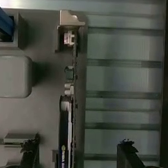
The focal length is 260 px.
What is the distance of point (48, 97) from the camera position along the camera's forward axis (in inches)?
12.18

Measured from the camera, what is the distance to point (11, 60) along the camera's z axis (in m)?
0.166

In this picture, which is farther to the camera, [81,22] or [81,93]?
[81,93]

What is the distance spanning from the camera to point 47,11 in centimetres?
30.5

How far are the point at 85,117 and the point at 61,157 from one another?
3.46 inches

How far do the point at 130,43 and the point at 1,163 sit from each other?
217 mm

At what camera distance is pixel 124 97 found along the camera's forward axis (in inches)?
12.72

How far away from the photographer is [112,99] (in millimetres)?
322

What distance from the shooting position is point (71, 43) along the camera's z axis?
23.0 centimetres

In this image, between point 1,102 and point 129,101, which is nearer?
point 1,102

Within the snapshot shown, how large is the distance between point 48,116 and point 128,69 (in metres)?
0.115

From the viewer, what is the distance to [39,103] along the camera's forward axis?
1.012ft

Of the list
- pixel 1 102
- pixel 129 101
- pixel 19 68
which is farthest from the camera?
pixel 129 101

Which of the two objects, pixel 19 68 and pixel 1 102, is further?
pixel 1 102

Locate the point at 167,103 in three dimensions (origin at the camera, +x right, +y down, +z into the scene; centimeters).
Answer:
(9.9, 2.3, 31.3)

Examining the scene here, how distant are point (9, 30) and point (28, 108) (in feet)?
0.334

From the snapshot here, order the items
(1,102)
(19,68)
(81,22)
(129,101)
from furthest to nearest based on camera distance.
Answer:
(129,101) → (1,102) → (81,22) → (19,68)

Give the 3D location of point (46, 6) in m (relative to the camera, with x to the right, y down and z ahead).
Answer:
(-0.046, -0.095, 0.308)

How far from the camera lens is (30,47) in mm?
304

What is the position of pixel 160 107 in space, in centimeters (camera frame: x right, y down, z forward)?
(9.2, 2.8, 31.7)

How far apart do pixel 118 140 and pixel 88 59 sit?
0.108 metres

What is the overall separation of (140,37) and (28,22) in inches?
5.50

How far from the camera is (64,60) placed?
309mm
